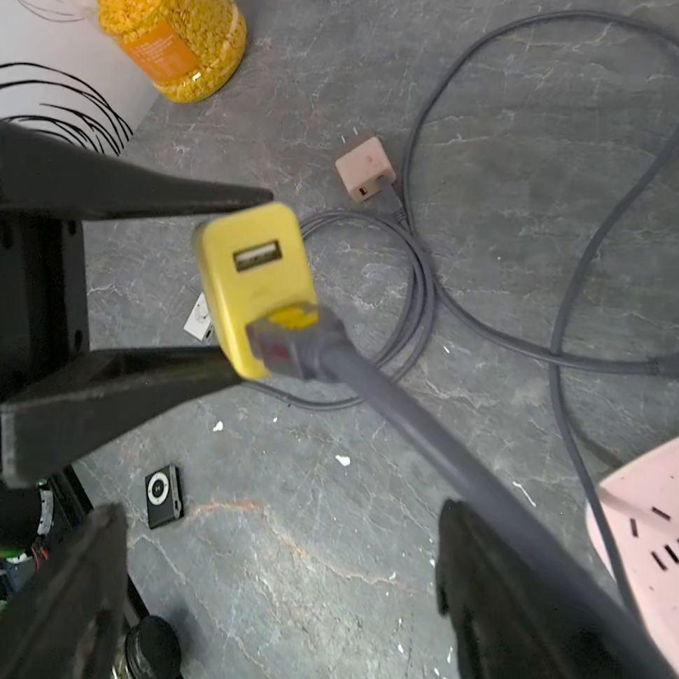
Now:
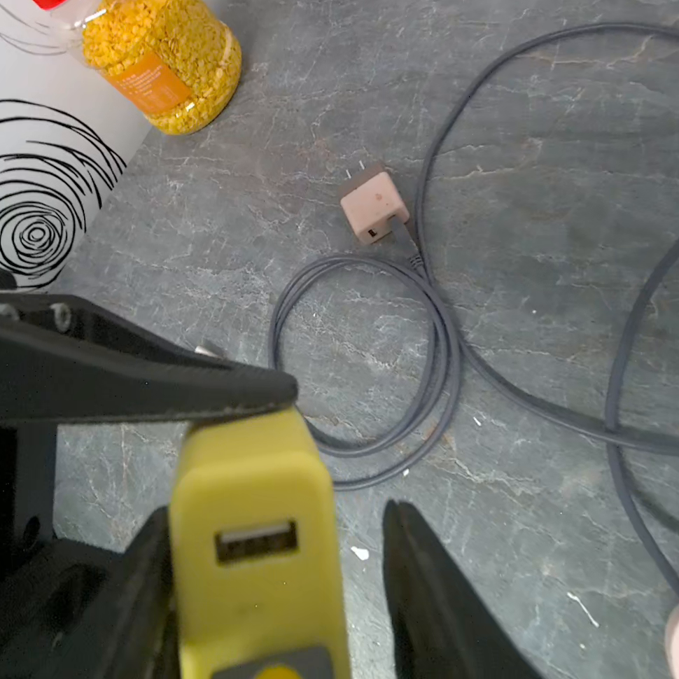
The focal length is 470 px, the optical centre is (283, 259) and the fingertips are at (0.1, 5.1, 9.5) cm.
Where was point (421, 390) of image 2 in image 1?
[400, 326]
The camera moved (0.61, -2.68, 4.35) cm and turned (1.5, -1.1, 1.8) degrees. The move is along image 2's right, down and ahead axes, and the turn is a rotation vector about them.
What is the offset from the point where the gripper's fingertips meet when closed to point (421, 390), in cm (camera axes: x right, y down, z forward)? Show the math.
Same point in image 1: (400, 326)
Lens distortion: small
Corrected for the turn = (400, 326) rotated by (-1.5, 1.1, -1.8) degrees = (412, 335)
Parallax in y = 335 - 390 = -55 px
Pixels from centre = 335 - 259 = 76 px
Depth = (focal length · move down - pixels from centre · move ahead) / parallax = (470 · (-2.68) - 76 · 4.35) / (-55) = (-1259.6 - 330.6) / (-55) = -1590.2 / (-55) = 28.9 cm
Right of the camera ≈ 8.5 cm
Down from the camera ≈ 7.6 cm
Offset = (right, down, depth) - fingertips = (8.5, 7.6, 28.9) - (0.1, 5.1, 9.5) = (8.4, 2.5, 19.4) cm
Between the fingers? no
